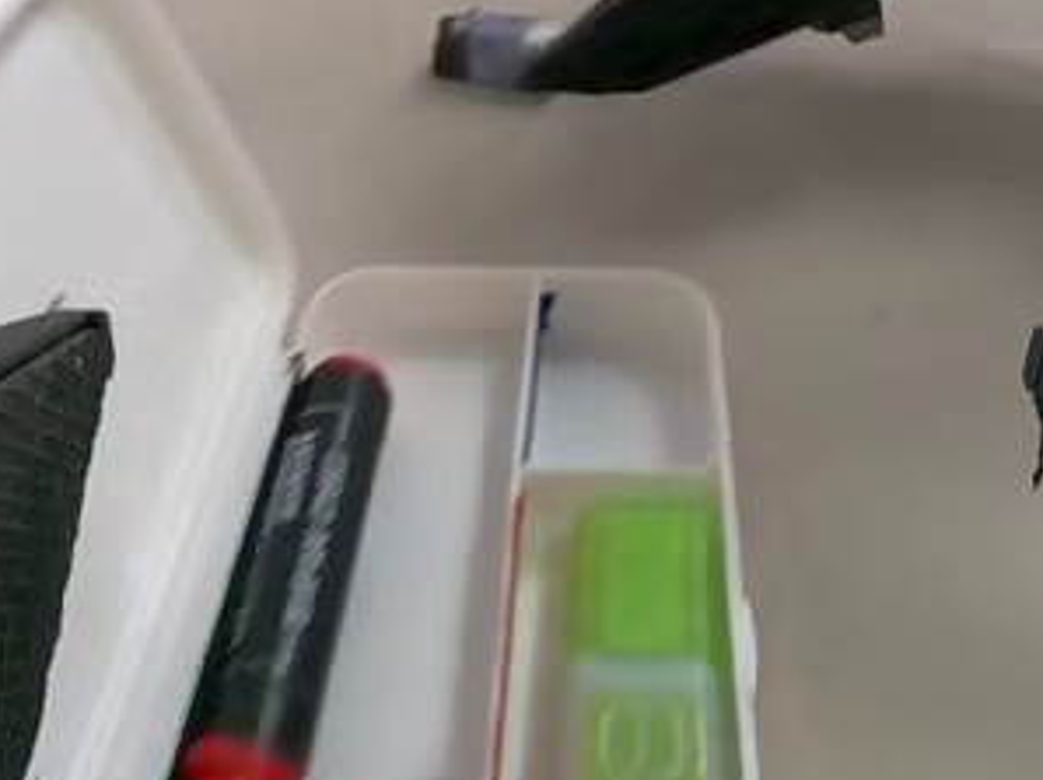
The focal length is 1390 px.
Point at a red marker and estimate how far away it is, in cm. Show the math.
Position in the image: (267, 666)
Opposite edges: (206, 666), (322, 693)
Apparent size = √((322 − 206)² + (693 − 666)²) = 119 px
Real size ≈ 2.0 cm
Distance from the camera = focal length × real size / apparent size = 1390 × 2.0 / 119 = 23.4 cm
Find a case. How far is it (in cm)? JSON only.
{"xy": [50, 166], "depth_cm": 23.3}
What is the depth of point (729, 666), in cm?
22.5
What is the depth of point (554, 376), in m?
0.291
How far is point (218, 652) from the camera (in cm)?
22.9
